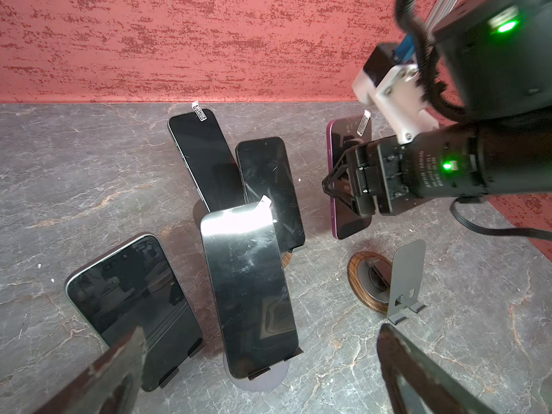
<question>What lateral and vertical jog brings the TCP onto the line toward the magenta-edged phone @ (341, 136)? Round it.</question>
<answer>10 centimetres right and 3 centimetres up, then it's aligned.</answer>
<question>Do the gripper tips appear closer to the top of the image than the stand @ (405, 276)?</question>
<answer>No.</answer>
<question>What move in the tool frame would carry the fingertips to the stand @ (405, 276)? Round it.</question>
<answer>Measured from the fingertips in the gripper's frame, the stand @ (405, 276) lies 20 centimetres right, 14 centimetres down and 18 centimetres forward.</answer>
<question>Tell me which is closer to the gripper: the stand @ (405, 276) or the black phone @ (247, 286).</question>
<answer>That would be the black phone.</answer>
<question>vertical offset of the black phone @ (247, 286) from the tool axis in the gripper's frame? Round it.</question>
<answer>In the tool frame, the vertical correction needed to align with the black phone @ (247, 286) is 8 centimetres down.</answer>
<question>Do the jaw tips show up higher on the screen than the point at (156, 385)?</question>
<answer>Yes.</answer>
